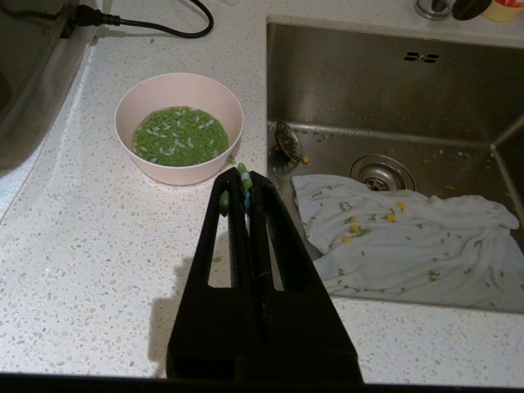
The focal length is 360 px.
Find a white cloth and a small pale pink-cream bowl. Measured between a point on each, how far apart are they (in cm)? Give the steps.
White cloth: pixel (416, 249), depth ≈ 55.0 cm
Small pale pink-cream bowl: pixel (176, 89), depth ≈ 37.5 cm
Gap across the image ≈ 40.7 cm
Depth gap = 55.0 − 37.5 = 17.5 cm
Total distance = √(gap across the image² + depth gap²) = √(40.7² + 17.5²) = 44.3 cm
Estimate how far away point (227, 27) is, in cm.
48.4
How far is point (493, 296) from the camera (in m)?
0.530
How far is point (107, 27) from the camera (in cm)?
46.5
